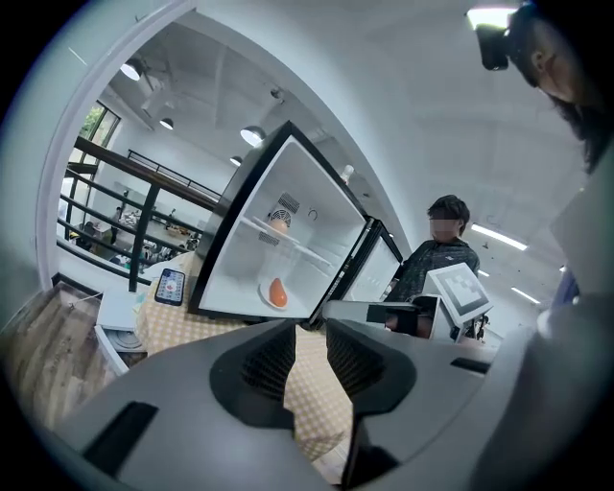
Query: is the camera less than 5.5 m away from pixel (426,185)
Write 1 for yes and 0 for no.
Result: 1
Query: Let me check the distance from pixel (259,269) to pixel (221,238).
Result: Estimated: 0.323 m.
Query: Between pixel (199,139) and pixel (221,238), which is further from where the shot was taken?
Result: That's pixel (199,139).
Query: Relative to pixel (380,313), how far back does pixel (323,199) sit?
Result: by 0.350 m
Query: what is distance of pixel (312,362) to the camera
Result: Around 0.360 m.
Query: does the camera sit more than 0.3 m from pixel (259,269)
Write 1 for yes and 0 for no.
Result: 1
